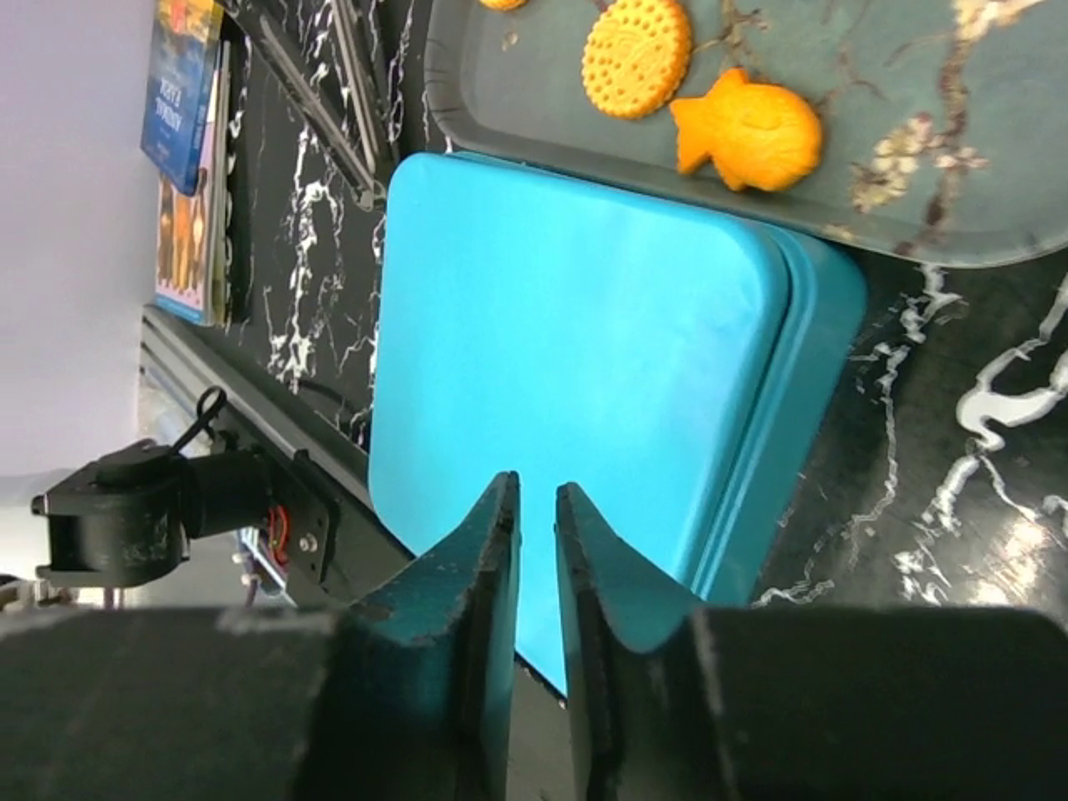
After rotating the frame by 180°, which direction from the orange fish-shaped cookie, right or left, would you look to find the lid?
right

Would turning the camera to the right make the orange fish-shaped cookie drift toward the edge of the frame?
no

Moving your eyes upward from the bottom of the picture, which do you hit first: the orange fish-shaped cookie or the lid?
the lid

